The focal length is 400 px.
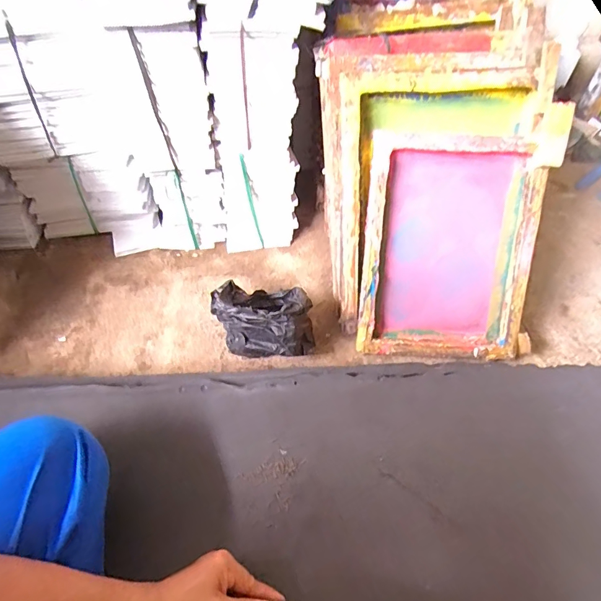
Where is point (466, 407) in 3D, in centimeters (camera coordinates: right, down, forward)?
(25.7, 16.5, 62.4)

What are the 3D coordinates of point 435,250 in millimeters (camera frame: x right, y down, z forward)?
(242, -90, 726)

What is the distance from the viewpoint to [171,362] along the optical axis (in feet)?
2.525

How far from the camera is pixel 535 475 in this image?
23.19 inches

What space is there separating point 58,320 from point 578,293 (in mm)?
1081

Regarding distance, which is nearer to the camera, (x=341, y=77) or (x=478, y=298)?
(x=341, y=77)

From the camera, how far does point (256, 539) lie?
1.750 feet

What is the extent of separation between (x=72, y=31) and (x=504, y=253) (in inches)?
30.48

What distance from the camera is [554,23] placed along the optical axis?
1.125 metres

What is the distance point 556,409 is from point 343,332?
1.221ft

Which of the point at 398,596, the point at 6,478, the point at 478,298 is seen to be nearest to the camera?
the point at 6,478

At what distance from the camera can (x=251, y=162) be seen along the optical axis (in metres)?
0.814

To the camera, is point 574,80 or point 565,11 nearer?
point 565,11

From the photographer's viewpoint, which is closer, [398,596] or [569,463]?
[398,596]

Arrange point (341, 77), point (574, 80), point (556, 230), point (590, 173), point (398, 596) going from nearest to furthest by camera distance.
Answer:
point (398, 596) < point (341, 77) < point (556, 230) < point (590, 173) < point (574, 80)

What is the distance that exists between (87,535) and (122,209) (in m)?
0.706

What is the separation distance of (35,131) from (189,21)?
1.282 feet

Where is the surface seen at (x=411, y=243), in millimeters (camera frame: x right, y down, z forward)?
(199, -101, 721)

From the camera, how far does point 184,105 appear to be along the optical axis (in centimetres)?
70.3

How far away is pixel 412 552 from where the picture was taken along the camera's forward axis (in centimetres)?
52.1

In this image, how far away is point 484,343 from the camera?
76.3cm

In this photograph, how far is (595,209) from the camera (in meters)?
1.013

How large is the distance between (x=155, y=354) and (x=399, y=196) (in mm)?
543
